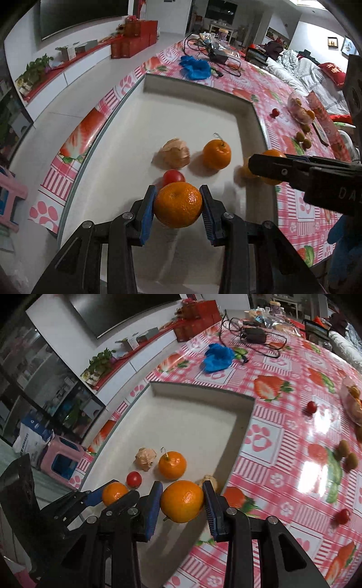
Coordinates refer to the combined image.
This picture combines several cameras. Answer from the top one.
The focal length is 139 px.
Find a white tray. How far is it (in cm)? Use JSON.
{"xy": [199, 106], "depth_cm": 23.4}
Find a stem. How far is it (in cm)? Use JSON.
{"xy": [222, 143], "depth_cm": 15.0}
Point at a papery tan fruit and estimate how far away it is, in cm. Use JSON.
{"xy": [175, 154], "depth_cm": 14.7}
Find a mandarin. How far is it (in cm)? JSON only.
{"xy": [178, 208], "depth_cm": 8.9}
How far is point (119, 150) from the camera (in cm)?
16.3
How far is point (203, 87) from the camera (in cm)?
22.2
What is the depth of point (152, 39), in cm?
200.4
